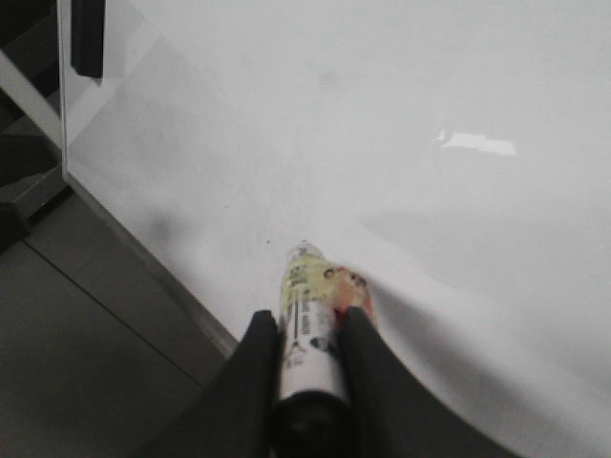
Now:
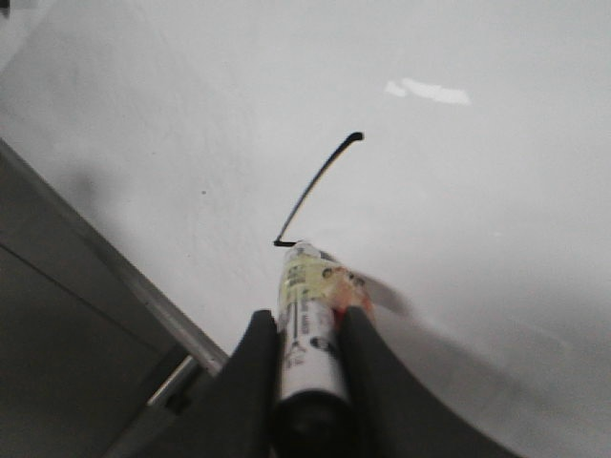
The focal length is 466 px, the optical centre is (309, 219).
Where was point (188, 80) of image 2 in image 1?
[259, 149]
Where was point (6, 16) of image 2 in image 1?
[98, 85]
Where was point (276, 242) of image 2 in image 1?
hidden
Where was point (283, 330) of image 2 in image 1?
on the gripper
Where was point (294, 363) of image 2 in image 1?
moved
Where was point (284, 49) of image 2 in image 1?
[341, 129]
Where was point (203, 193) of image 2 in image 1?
[268, 242]
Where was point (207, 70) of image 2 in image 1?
[276, 141]
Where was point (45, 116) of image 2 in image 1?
[128, 171]
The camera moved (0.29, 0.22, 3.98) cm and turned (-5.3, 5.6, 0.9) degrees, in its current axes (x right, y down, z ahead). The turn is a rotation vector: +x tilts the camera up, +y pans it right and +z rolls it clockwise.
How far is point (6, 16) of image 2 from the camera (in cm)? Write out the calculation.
In image 1: (98, 85)
Lens distortion: small
Without the rotation = (98, 85) rotated by (5.3, -5.6, -0.9) degrees = (30, 32)
Parallax in x = 30 − 6 = 24 px
Pixels from centre = 30 − 309 = -279 px
Depth = (focal length × move right − pixels from centre × move ahead) / parallax = (466 × 0.29 − (-279) × 3.98) / 24 = (135.14 − (-1110.42)) / 24 = 1245.56 / 24 = 51.9 cm
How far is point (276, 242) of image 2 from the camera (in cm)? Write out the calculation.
In image 1: hidden, so can't triangulate
Depth by eye ≈ 22.1 cm
